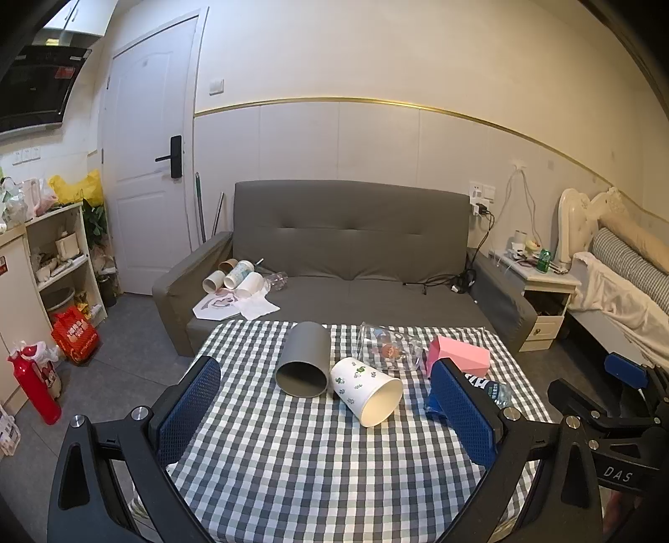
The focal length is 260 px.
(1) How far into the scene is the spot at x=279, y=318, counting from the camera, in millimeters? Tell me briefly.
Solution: The distance between the lens and the spot at x=279, y=318 is 896 mm.
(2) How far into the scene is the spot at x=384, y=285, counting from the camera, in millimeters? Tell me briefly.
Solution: The distance between the lens and the spot at x=384, y=285 is 1139 mm.
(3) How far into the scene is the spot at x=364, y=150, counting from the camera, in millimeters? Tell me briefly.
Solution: The distance between the lens and the spot at x=364, y=150 is 1121 mm.
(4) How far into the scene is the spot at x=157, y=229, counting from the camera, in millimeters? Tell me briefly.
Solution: The distance between the lens and the spot at x=157, y=229 is 1381 mm.
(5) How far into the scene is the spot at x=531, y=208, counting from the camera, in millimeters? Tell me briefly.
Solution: The distance between the lens and the spot at x=531, y=208 is 1111 mm.
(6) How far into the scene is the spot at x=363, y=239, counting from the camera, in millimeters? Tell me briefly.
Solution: The distance between the lens and the spot at x=363, y=239 is 1165 mm.
